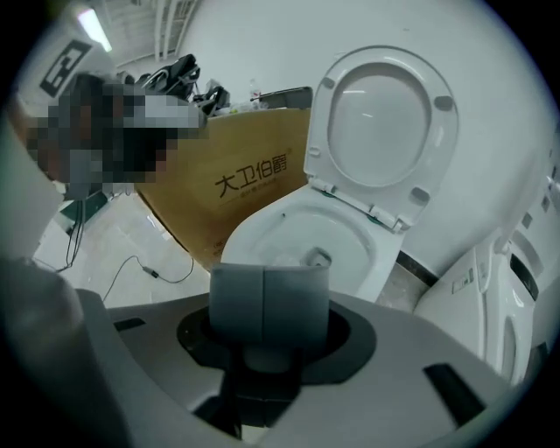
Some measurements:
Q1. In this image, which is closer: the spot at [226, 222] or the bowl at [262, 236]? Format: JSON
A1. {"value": "bowl at [262, 236]"}

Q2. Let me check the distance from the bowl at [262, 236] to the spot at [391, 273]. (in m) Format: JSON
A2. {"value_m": 0.724}

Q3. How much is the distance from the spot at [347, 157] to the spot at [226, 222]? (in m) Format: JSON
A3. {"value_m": 0.500}

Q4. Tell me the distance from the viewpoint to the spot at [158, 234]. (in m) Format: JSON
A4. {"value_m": 0.861}

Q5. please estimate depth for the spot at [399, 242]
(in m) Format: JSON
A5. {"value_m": 0.271}

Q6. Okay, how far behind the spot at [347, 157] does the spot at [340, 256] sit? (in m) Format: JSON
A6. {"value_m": 0.103}

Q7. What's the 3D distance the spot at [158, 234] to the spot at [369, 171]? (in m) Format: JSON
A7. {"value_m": 1.364}

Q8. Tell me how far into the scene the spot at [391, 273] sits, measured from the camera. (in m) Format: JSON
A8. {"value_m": 0.568}

